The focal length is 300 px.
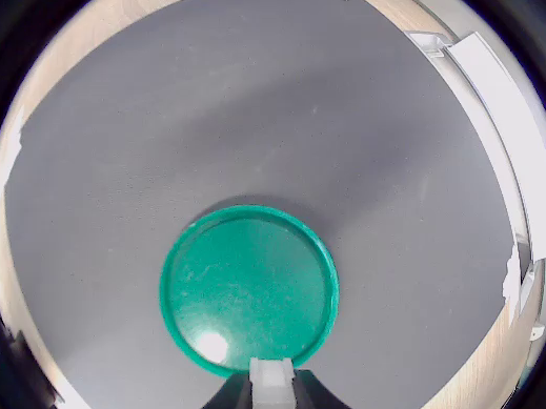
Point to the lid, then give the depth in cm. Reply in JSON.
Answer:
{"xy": [249, 287], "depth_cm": 13.7}

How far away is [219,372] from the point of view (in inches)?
4.85

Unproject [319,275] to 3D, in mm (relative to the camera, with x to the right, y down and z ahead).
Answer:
(23, 35, 143)

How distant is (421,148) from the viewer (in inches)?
6.64

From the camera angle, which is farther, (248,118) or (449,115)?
(449,115)

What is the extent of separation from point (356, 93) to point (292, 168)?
0.225 ft

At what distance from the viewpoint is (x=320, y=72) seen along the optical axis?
165mm

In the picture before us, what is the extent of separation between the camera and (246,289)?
0.448 feet

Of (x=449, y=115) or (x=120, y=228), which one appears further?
(x=449, y=115)

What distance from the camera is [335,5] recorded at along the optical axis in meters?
0.183

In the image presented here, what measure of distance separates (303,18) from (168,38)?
0.101 meters

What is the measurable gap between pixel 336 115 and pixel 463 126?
0.409ft

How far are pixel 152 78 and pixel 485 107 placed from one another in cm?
33.8

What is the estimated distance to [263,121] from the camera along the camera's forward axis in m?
0.154

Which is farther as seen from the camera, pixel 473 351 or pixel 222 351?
pixel 473 351

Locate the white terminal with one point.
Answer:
(274, 393)

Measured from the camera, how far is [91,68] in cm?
14.3

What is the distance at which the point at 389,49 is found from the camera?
181 mm

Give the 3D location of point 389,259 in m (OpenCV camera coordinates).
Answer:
(0.065, 0.030, 0.153)
